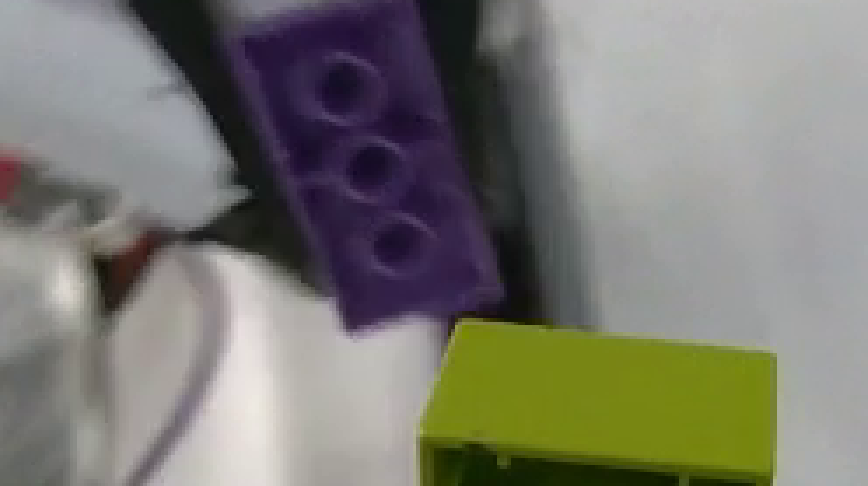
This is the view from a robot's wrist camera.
(1) Starting at the purple brick at [341, 75] in the picture, which direction, right or left, leads horizontally to the green curved brick at [596, 466]?
Solution: Right
(2) Tap the purple brick at [341, 75] on its right side, camera view. Does the purple brick at [341, 75] end up farther or closer, relative to the green curved brick at [596, 466]?
Solution: Farther
